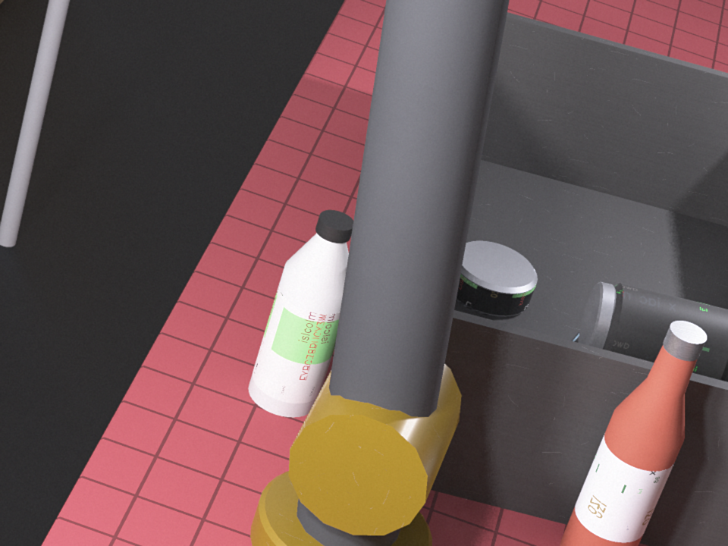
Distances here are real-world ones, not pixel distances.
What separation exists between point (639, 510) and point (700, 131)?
0.653 meters

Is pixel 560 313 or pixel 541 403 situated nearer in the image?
pixel 541 403

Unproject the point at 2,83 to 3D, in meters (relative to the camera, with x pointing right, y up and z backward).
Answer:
(-0.607, 0.319, -3.765)

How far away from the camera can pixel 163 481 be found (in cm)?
179.0

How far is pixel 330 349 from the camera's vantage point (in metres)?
1.884

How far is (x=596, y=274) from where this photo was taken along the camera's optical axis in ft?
7.354

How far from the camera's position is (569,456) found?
6.068 ft

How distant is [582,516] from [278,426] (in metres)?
0.267

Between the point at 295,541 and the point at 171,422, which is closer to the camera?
the point at 295,541

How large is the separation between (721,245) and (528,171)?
0.713 ft

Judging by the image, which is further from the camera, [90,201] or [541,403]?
[90,201]

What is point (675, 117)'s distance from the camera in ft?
7.669

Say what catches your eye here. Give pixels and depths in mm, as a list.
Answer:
- jar (648, 324): 2036 mm
- bottle (638, 449): 1769 mm

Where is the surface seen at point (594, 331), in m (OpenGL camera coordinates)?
(0.209, -0.053, -2.037)

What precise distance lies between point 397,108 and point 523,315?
63.9cm

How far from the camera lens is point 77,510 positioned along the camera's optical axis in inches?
68.19

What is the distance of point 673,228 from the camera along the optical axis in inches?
93.12

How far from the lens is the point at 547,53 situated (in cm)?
230.8
